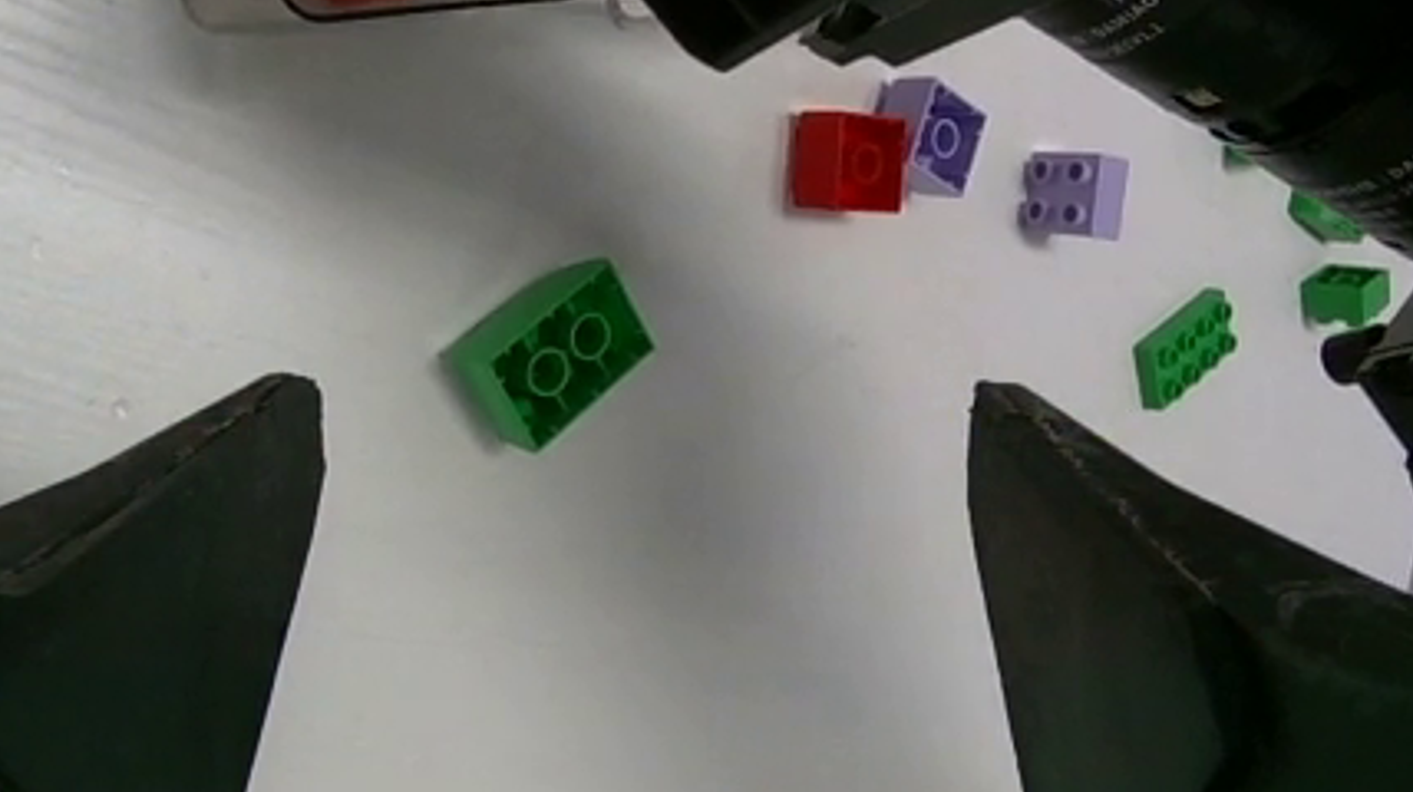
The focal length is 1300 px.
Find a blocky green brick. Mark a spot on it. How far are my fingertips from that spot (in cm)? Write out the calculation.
Where the fingertips would meet: at (638, 409), depth ~ 14.9 cm
Blocky green brick: at (552, 351), depth ~ 35.1 cm
Forward = object depth - fingertip depth = 35.1 - 14.9 = 20.2 cm
Right of the fingertips ~ -3.0 cm
Down from the fingertips ~ 0.7 cm
Straight-line distance = sqrt(forward**2 + right**2 + down**2) = sqrt(20.2**2 + (-3.0)**2 + 0.7**2) = 20.4 cm
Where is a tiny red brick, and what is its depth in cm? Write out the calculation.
Pixel: (846, 153)
Opposite edges: (790, 163), (906, 163)
Size in the image = 906 - 790 = 116 px
Actual size ~ 4.0 cm
Distance = focal length * actual size / size in the image = 1300 * 4.0 / 116 = 44.8 cm
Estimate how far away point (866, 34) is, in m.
0.228
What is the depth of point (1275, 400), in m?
0.659
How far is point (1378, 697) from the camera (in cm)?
6.0
